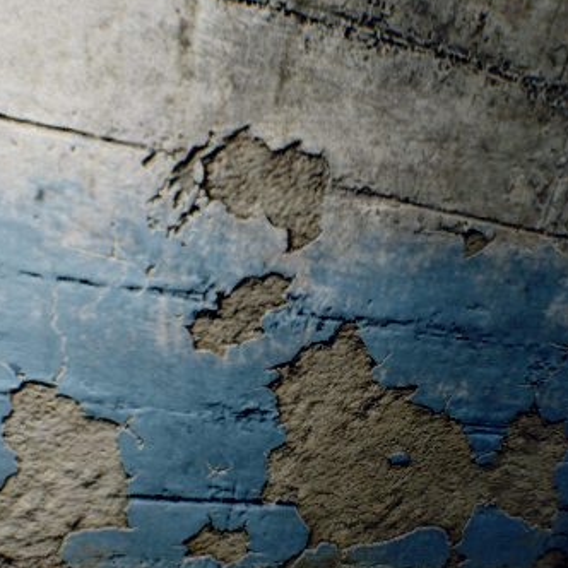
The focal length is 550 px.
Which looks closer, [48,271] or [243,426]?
[48,271]

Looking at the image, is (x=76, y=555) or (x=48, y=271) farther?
(x=76, y=555)

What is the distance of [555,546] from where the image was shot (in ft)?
6.31

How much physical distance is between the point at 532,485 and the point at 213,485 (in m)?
1.13

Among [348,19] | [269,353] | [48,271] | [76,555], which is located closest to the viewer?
[348,19]

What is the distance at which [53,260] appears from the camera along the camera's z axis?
138 cm

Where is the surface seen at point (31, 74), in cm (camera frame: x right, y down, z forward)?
(-50, -41, 126)

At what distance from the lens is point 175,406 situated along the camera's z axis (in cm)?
153

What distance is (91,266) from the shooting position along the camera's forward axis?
1.39 metres

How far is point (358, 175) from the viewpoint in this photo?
1.40 m

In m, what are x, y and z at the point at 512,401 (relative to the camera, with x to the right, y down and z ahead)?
(0.75, 0.38, 1.67)

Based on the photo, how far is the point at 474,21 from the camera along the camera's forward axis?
4.34 feet

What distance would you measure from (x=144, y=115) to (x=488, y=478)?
4.97ft

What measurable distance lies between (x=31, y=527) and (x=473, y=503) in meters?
1.42

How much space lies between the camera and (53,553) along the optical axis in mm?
1638

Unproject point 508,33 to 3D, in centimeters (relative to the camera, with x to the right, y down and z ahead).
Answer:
(54, -57, 134)

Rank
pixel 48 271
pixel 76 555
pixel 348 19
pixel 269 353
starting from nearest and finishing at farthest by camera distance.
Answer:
pixel 348 19 < pixel 48 271 < pixel 269 353 < pixel 76 555

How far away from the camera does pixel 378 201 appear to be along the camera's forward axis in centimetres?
142

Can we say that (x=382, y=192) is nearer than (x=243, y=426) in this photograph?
Yes

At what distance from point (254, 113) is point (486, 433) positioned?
1.20 m

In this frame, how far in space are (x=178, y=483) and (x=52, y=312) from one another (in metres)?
0.61

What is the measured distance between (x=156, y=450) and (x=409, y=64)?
47.6 inches

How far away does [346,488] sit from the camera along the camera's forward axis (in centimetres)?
170
